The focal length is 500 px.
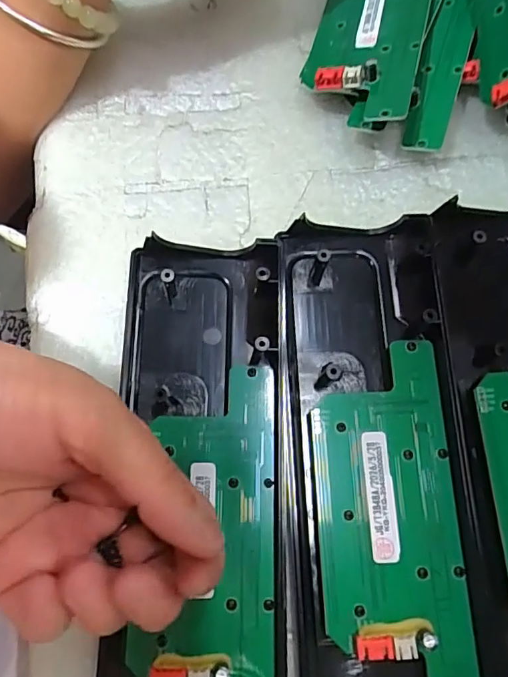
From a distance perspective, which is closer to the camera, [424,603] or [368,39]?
[424,603]

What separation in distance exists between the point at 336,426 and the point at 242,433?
3.9 cm

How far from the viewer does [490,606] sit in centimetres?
19.5

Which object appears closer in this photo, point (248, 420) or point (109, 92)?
point (248, 420)

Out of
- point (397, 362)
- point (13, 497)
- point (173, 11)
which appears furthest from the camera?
point (173, 11)

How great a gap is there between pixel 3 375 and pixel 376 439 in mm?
141

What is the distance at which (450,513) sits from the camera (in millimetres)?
202

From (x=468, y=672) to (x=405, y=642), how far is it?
0.027 metres

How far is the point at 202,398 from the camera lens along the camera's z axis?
216mm

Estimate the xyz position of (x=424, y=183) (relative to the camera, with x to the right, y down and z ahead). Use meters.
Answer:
(0.084, -0.076, 0.252)

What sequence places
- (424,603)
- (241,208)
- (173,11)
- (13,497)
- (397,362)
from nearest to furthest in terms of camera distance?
(13,497) → (424,603) → (397,362) → (241,208) → (173,11)

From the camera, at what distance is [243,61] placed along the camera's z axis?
26.9 centimetres

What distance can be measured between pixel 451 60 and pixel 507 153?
5.5 centimetres

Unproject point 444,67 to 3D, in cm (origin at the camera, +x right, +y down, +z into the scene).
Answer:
(9.6, -13.6, 25.7)

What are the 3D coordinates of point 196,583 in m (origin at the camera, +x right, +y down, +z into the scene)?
(-0.017, 0.072, 0.147)

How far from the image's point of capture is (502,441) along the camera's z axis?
20.9cm

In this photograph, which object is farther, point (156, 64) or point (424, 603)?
point (156, 64)

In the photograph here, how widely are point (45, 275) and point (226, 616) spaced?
16.5 centimetres

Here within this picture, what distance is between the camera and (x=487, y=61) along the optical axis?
9.92 inches

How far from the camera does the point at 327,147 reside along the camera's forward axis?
0.846 feet

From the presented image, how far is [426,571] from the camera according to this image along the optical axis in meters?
0.194

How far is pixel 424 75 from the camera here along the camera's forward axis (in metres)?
0.253

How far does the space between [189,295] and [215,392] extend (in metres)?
0.046
